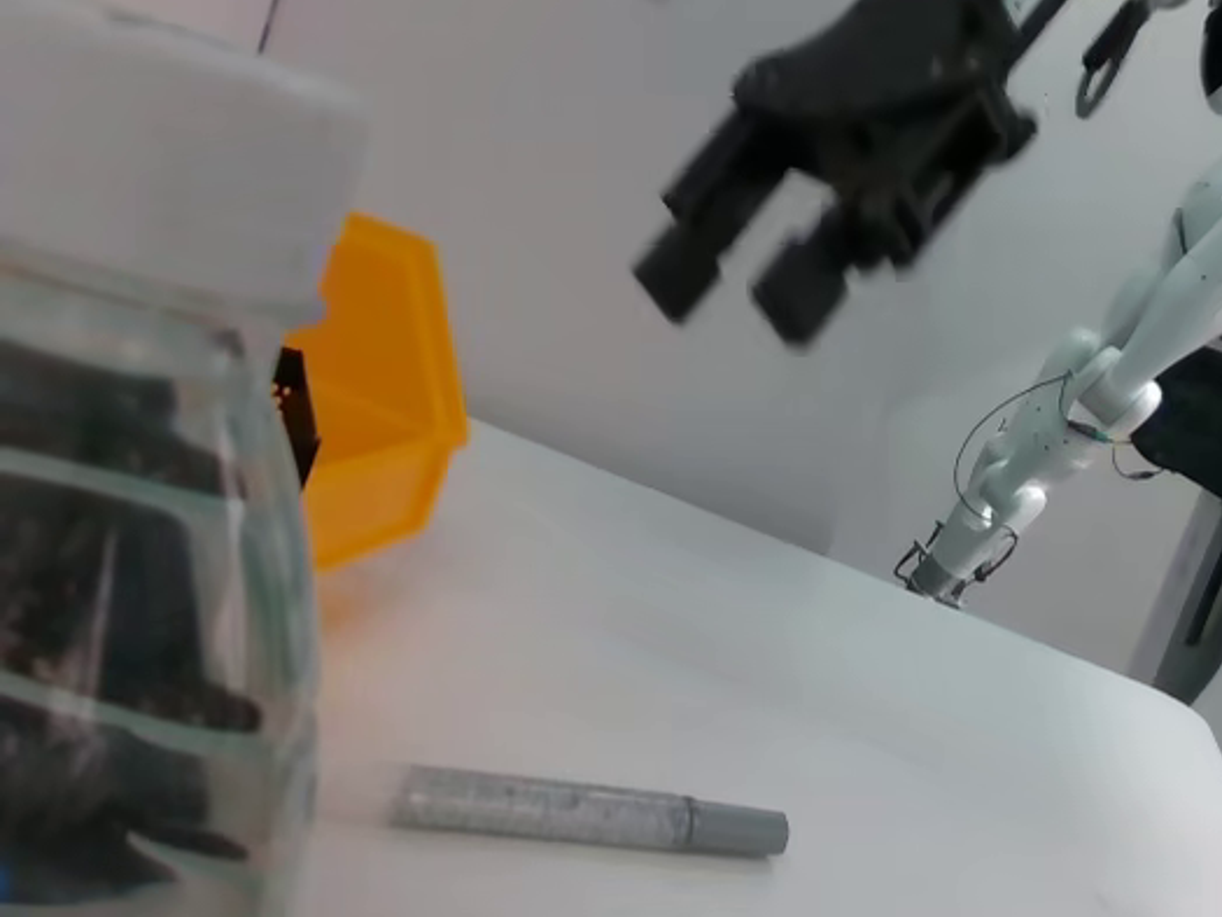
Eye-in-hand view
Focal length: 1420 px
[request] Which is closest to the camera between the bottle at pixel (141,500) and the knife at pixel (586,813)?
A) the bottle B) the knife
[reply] A
